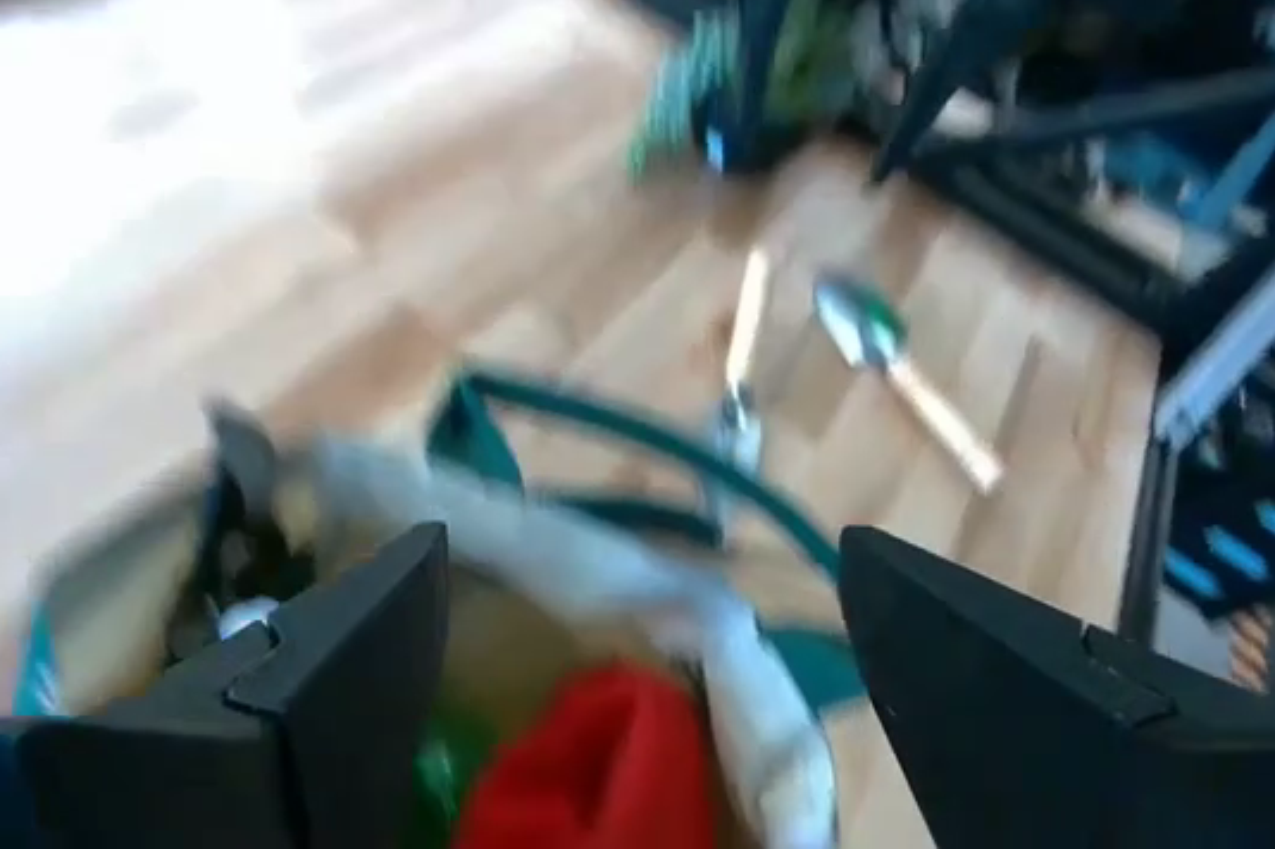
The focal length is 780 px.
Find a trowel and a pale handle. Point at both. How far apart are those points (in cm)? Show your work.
Trowel: pixel (854, 311), depth ≈ 50.3 cm
Pale handle: pixel (937, 411), depth ≈ 46.1 cm
Gap in the image plane ≈ 7.5 cm
Depth gap = 50.3 − 46.1 = 4.2 cm
Total distance = √(gap in the image plane² + depth gap²) = √(7.5² + 4.2²) = 8.6 cm
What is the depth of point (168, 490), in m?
0.325
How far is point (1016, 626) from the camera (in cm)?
7.2
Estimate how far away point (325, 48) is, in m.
0.517
